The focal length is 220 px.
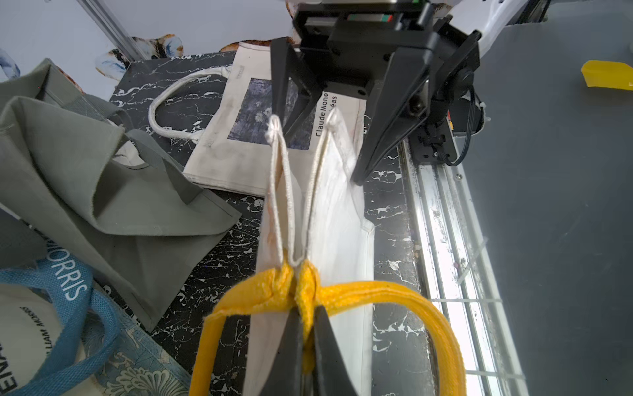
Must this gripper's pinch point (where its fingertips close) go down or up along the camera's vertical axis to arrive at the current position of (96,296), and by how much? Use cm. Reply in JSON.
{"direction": "down", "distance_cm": 6.0}

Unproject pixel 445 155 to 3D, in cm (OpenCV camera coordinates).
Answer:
(23.1, -6.1, 37.6)

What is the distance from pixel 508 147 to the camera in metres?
0.386

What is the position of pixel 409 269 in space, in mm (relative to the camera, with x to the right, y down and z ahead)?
(145, 103, 323)

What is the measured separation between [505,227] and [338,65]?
34.4 cm

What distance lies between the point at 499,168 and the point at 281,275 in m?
0.439

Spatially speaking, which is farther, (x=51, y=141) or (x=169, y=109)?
(x=169, y=109)

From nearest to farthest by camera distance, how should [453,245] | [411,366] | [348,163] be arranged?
[348,163], [411,366], [453,245]

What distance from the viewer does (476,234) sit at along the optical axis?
33.3 cm

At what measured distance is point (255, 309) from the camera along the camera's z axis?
0.324 ft

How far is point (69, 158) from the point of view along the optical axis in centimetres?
20.0

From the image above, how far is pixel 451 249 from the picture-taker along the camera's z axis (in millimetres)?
329

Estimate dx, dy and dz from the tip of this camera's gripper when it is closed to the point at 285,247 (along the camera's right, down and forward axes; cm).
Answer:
(-1.1, -2.8, 0.4)

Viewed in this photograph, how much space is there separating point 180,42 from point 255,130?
42.3 cm

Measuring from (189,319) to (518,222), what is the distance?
0.506m

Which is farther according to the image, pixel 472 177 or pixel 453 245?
pixel 472 177

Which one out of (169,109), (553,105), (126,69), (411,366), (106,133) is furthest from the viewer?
(126,69)

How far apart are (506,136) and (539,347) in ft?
1.006

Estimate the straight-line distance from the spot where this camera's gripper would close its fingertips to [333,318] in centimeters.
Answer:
3.0

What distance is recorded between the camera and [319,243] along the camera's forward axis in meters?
0.107

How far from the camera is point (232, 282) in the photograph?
1.100 ft

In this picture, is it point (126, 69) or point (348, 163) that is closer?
point (348, 163)

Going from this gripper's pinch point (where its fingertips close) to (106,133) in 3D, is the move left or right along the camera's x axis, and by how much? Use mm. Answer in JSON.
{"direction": "left", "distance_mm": 185}

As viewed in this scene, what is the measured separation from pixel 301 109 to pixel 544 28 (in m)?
0.662

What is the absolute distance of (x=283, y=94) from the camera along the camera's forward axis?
176 mm

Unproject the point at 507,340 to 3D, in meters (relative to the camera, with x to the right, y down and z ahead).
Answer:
(0.246, 0.172, 0.275)

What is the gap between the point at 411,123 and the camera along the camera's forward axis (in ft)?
0.538
